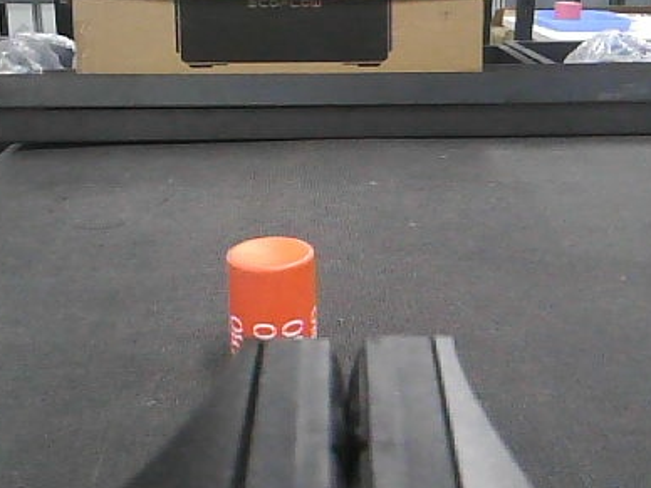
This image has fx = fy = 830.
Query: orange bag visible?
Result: no
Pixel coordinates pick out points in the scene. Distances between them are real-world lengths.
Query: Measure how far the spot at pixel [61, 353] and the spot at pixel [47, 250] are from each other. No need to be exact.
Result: 167 mm
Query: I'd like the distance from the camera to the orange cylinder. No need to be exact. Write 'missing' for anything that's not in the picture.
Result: 411 mm
